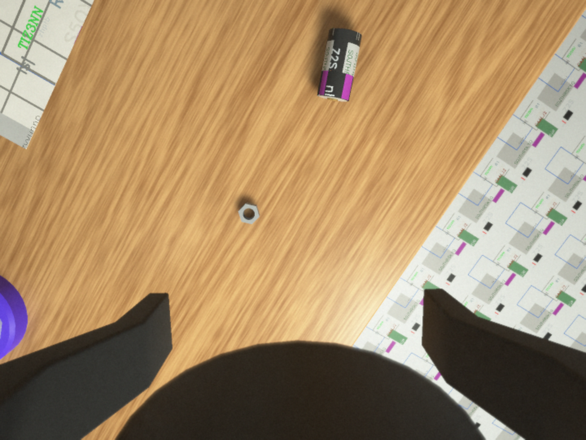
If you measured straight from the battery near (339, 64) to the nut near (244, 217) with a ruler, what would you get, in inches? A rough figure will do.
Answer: 6
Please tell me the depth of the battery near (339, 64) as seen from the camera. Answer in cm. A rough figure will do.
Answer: 32
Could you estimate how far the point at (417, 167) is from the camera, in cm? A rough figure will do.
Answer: 36
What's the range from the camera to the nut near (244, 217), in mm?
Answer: 361
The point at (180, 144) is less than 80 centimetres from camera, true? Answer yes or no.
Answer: Yes.
